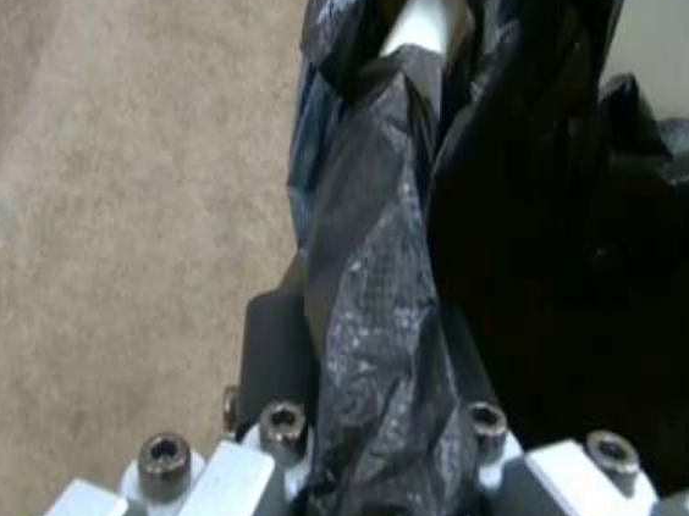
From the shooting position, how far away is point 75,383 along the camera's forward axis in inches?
20.68

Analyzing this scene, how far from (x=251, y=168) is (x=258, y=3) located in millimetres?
274

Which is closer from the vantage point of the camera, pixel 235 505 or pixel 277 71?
pixel 235 505

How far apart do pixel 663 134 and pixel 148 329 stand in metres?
0.49

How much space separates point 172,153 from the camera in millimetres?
702

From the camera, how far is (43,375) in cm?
52.0

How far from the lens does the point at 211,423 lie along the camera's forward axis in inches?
21.47

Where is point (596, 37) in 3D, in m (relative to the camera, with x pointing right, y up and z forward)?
(0.052, 0.034, 0.130)

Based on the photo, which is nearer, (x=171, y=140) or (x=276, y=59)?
(x=171, y=140)

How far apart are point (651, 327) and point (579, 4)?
0.11 m

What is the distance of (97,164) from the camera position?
659mm

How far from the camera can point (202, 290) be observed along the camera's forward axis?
2.025 ft

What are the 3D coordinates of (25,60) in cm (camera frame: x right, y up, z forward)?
(-39.3, 18.3, 70.5)

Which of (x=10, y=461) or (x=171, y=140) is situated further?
(x=171, y=140)

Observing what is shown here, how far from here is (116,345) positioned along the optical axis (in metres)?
0.56

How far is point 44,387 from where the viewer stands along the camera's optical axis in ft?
1.69

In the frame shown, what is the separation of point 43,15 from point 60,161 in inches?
8.11

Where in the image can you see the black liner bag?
(387, 361)
